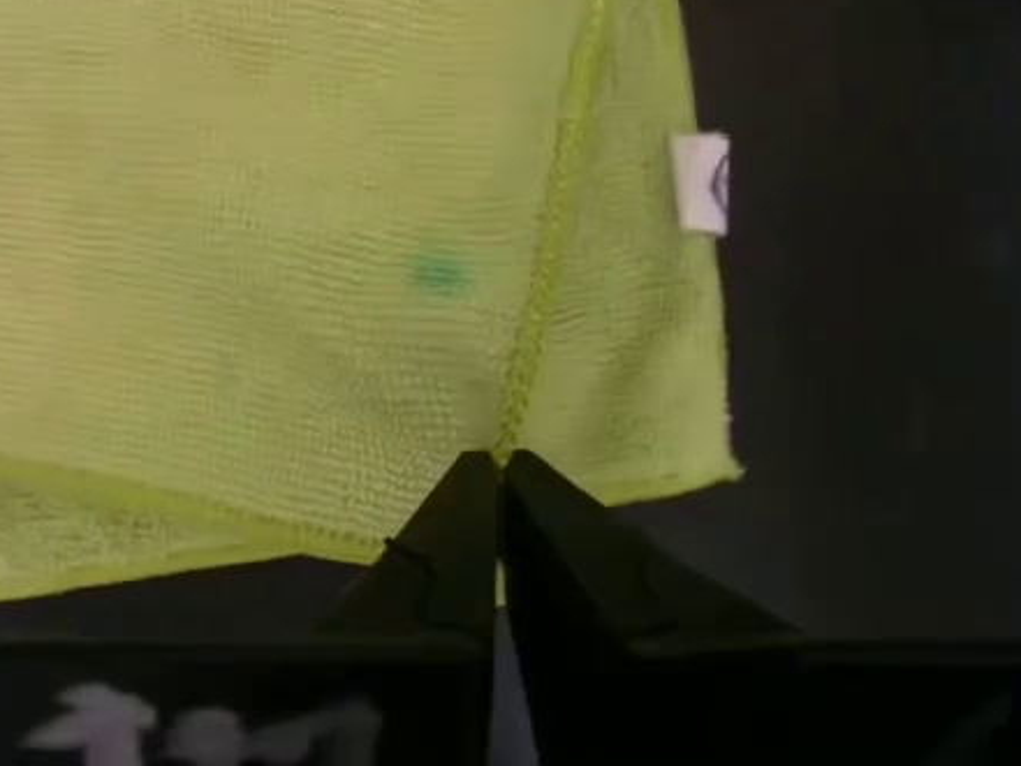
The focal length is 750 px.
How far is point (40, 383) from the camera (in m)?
0.14
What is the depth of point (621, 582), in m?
0.07
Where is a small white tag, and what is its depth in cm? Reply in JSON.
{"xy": [700, 179], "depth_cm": 16.1}
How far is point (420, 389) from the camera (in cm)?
14.5
